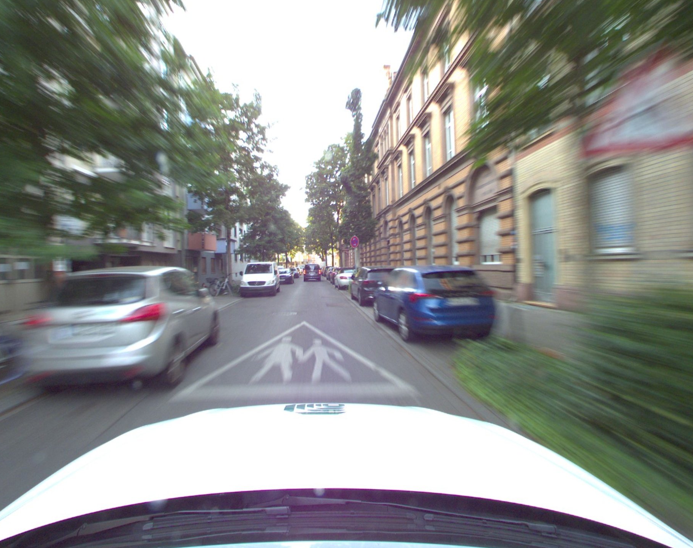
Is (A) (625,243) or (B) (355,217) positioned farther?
(B) (355,217)

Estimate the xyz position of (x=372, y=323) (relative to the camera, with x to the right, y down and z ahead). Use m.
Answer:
(0.60, 1.27, 9.76)

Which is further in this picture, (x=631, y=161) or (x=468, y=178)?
(x=468, y=178)

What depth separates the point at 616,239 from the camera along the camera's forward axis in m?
8.84

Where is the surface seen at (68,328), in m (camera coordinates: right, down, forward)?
(-3.28, 0.64, 4.07)

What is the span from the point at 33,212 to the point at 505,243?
42.0 ft

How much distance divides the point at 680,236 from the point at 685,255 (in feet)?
1.15

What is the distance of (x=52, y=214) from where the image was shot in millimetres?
6028

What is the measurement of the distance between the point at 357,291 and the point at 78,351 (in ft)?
35.9

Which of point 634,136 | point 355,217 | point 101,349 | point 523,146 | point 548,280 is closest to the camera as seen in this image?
point 634,136

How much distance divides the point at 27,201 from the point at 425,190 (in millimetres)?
18904

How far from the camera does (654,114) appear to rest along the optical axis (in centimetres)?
295

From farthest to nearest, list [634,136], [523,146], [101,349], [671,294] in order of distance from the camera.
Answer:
[671,294] → [523,146] → [101,349] → [634,136]

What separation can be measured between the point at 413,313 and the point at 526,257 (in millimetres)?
6491

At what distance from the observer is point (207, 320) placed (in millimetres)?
6700

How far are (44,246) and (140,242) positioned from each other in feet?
36.1

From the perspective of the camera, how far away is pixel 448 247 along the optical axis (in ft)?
60.9

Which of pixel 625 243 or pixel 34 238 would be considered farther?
pixel 625 243

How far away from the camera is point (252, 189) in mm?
22383

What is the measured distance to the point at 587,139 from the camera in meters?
2.95

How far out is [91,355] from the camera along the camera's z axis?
157 inches

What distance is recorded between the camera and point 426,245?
2173 centimetres

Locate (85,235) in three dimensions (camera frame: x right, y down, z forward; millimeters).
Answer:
(-6213, -896, 8163)
